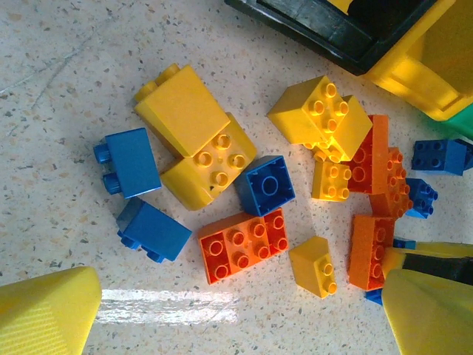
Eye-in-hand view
| end effector tip to the blue brick seen at (436, 157) distance | 28 centimetres |
| Up/down to aim the gripper at the blue lego seen at (127, 149) (camera frame) | up |
| gripper lateral delta to the blue lego seen at (127, 149) | left 5 centimetres |
| left or right from the fingertips to the yellow lego seen at (311, 260) | right |
| end effector approach offset of the blue lego seen at (127, 149) | 6 centimetres |
